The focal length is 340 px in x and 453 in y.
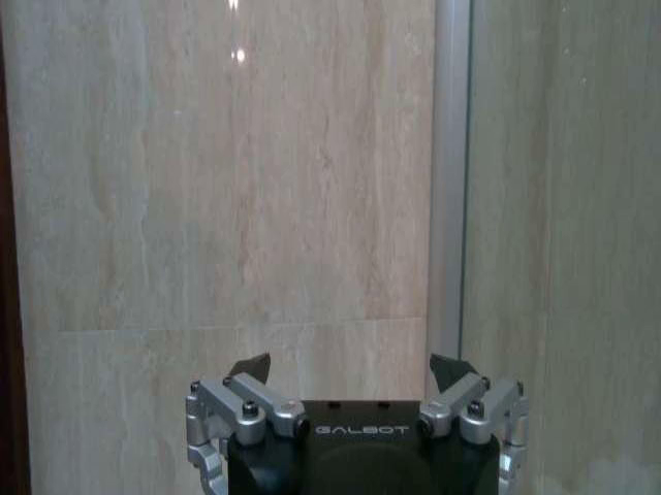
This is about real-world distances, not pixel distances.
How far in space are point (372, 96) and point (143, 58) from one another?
279 millimetres

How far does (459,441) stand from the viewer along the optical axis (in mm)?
129

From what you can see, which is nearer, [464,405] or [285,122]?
[464,405]

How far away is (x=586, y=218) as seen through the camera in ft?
1.621

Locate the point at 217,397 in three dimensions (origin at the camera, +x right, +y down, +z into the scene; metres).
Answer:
(-0.048, 0.044, 0.137)

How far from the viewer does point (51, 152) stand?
0.379m

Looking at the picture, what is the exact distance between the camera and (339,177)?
1.436ft

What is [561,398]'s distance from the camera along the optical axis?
0.498 meters

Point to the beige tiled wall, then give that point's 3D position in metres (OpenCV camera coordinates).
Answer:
(217, 206), at (-0.145, -0.044, 0.414)

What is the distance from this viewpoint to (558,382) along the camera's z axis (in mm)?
497

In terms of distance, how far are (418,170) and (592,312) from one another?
1.054 ft

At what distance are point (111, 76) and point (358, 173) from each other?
0.306 metres

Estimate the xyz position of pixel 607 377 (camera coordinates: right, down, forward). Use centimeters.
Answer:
(42.6, 14.5, 51.6)

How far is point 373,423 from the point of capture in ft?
0.449

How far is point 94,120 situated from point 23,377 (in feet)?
0.785

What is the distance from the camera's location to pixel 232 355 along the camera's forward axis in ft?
1.410

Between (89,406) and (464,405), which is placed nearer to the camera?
(464,405)

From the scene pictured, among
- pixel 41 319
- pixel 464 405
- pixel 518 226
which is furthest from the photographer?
pixel 518 226
